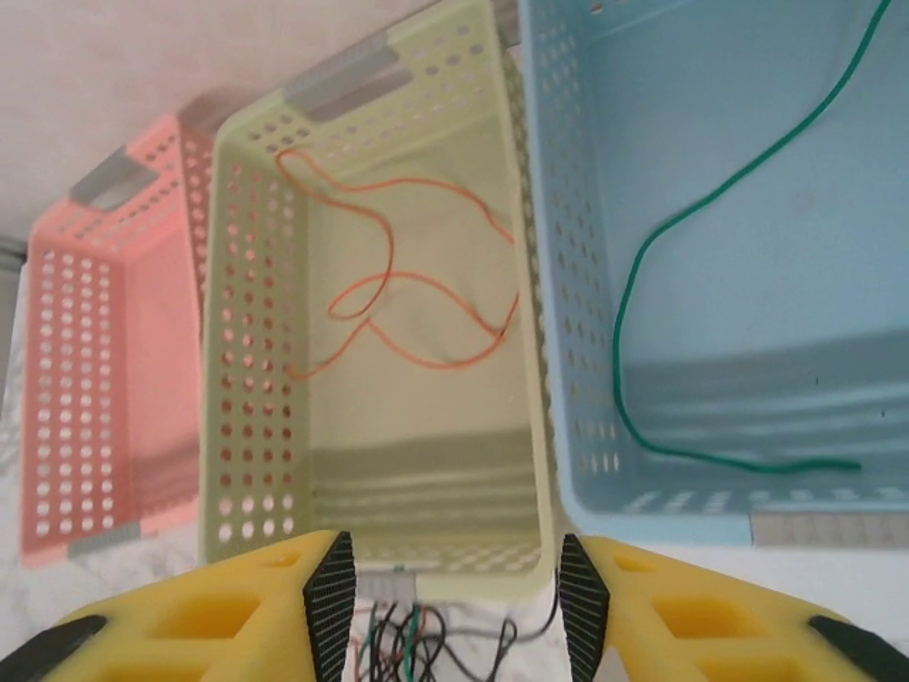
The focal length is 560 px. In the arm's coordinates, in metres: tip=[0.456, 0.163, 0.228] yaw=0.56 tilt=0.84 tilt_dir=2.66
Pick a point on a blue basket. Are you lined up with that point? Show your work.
Blue basket: pixel (764, 341)
Spot straight below the gripper: (636, 520)
Error right in the image: about 0.049 m
Error up in the image: about 0.079 m
Image right, in the arm's axes = (cos(yaw), sin(yaw)) = (cos(0.56), sin(0.56)) = (0.847, 0.531)
Image up, in the arm's axes = (-sin(yaw), cos(yaw)) = (-0.531, 0.847)
Move = error right * image right + error up * image up = 0.049 * (0.847, 0.531) + 0.079 * (-0.531, 0.847) = (0.000, 0.093) m
Goal = tip + move = (0.456, 0.163) + (0.000, 0.093) = (0.456, 0.256) m
Length of the move = sqrt(0.000^2 + 0.093^2) = 0.093 m
Lined up (within 0.02 m)? 0.093 >= 0.02, so no
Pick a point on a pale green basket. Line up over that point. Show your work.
Pale green basket: pixel (395, 453)
Spot straight below the gripper: (636, 520)
Error right in the image: about -0.163 m
Error up in the image: about 0.032 m
Image right, in the arm's axes = (cos(yaw), sin(yaw)) = (cos(0.56), sin(0.56)) = (0.847, 0.531)
Image up, in the arm's axes = (-sin(yaw), cos(yaw)) = (-0.531, 0.847)
Move = error right * image right + error up * image up = -0.163 * (0.847, 0.531) + 0.032 * (-0.531, 0.847) = (-0.155, -0.059) m
Goal = tip + move = (0.456, 0.163) + (-0.155, -0.059) = (0.301, 0.104) m
Length of the move = sqrt((-0.155)^2 + (-0.059)^2) = 0.166 m
Already lined up (within 0.02 m)? 0.166 >= 0.02, so no
